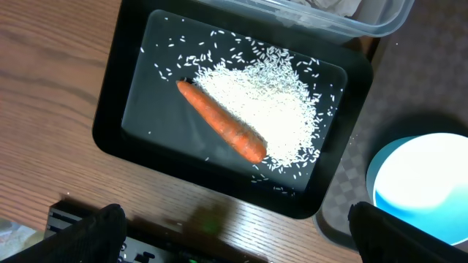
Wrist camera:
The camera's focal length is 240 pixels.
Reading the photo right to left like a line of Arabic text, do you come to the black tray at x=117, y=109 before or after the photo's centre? after
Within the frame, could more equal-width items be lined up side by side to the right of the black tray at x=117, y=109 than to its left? yes
